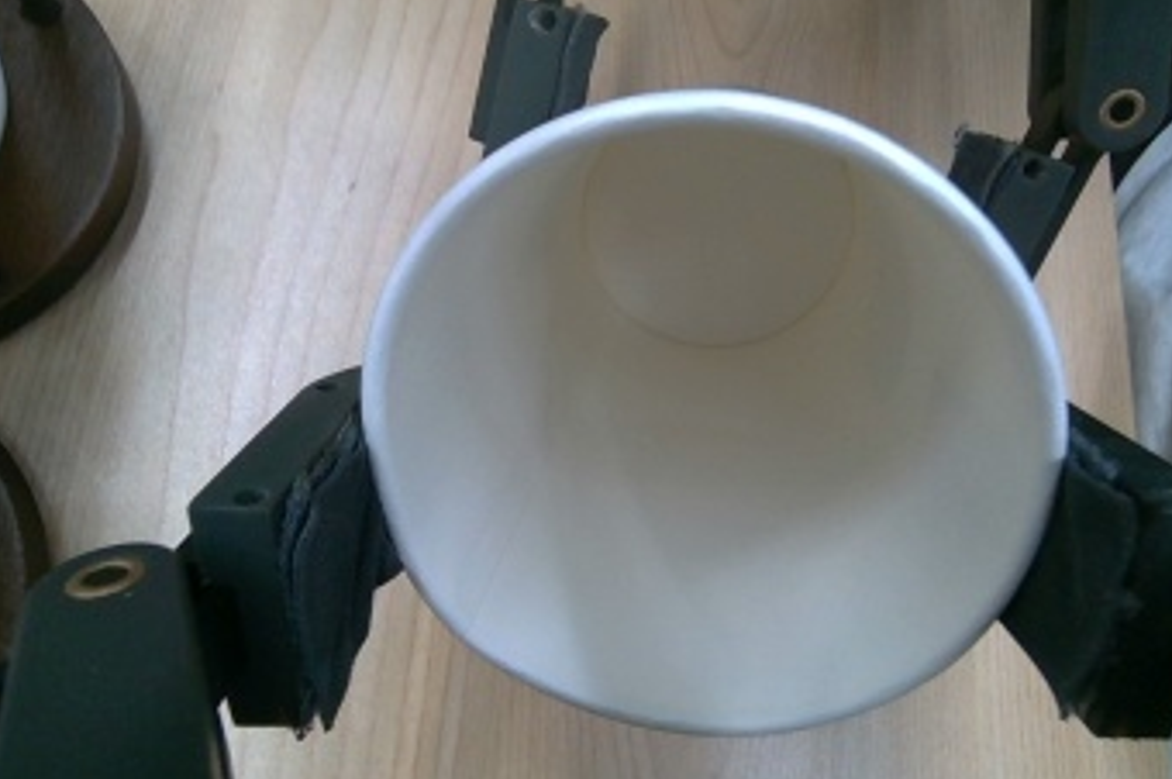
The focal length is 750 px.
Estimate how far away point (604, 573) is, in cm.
9.1
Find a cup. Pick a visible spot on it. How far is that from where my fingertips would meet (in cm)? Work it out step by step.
Where the fingertips would meet: at (653, 449), depth ~ 11.4 cm
Cup: at (715, 408), depth ~ 10.8 cm
Ahead = object depth - fingertip depth = 10.8 - 11.4 = -0.6 cm
Right of the fingertips ~ 0.8 cm
Down from the fingertips ~ -0.6 cm
Straight-line distance = sqrt(ahead**2 + right**2 + down**2) = sqrt((-0.6)**2 + 0.8**2 + (-0.6)**2) = 1.2 cm
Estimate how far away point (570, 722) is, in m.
0.160
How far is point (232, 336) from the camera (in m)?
0.167
